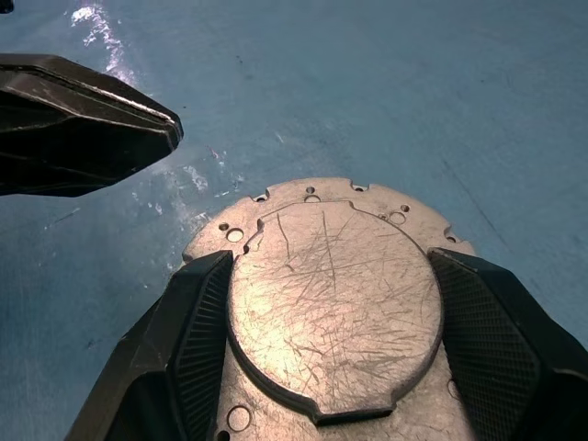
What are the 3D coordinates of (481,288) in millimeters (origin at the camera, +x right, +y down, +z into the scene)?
(40, 13, 77)

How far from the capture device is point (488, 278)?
0.08 metres

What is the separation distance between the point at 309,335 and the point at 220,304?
23mm

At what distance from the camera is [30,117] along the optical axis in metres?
0.08

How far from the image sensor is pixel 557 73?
0.22 metres

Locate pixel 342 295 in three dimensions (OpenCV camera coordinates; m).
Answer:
(0.013, 0.018, 0.091)

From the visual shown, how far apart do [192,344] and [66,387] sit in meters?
0.09

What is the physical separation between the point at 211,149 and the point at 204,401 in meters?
0.14

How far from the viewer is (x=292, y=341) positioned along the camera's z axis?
0.274ft

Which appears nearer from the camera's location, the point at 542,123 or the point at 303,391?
the point at 303,391

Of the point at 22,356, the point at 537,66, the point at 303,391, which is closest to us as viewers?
the point at 303,391

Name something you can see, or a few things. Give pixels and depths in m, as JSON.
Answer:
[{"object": "lid", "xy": [333, 302], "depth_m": 0.089}]

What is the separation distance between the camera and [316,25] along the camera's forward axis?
10.01 inches

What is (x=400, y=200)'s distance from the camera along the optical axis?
0.384ft

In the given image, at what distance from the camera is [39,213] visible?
165 mm

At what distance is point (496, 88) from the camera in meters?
0.21

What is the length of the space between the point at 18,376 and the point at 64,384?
17mm

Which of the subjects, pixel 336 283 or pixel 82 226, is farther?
pixel 82 226
